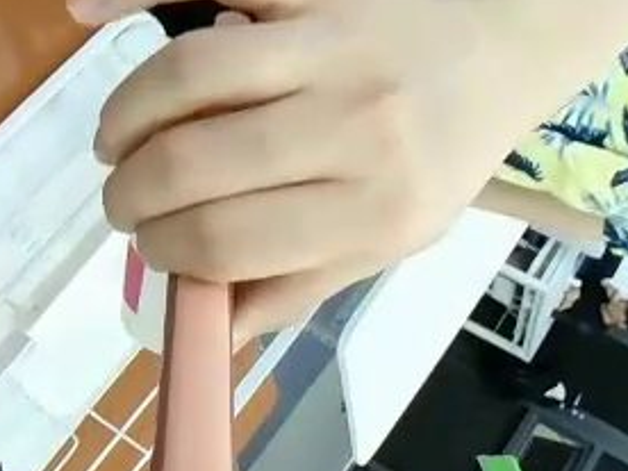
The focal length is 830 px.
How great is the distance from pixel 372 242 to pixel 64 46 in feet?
1.277

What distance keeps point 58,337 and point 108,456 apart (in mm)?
430

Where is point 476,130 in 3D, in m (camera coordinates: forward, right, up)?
(0.253, 0.051, 0.032)

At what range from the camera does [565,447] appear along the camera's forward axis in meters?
5.104

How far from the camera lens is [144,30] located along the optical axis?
59.0 centimetres

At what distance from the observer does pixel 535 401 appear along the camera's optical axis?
207.75 inches

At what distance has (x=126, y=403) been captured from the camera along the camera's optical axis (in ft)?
2.702

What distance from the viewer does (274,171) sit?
0.723ft

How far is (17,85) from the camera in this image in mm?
526

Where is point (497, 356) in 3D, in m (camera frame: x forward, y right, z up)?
(5.499, 1.256, -0.811)

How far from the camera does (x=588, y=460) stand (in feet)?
16.470

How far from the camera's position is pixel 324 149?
22.2cm

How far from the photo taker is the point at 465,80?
0.249m

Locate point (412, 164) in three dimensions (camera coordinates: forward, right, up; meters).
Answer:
(0.233, 0.028, 0.020)

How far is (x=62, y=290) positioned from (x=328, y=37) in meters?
0.273
